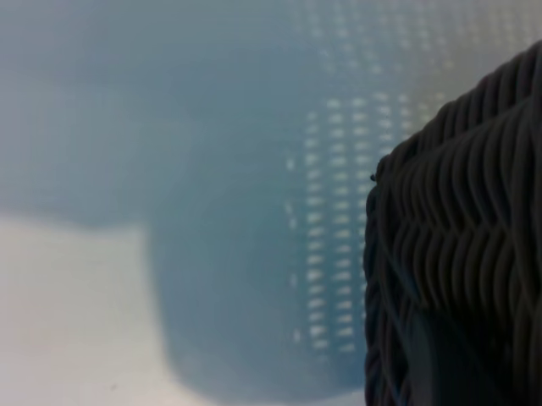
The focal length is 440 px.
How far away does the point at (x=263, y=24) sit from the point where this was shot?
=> 0.156m
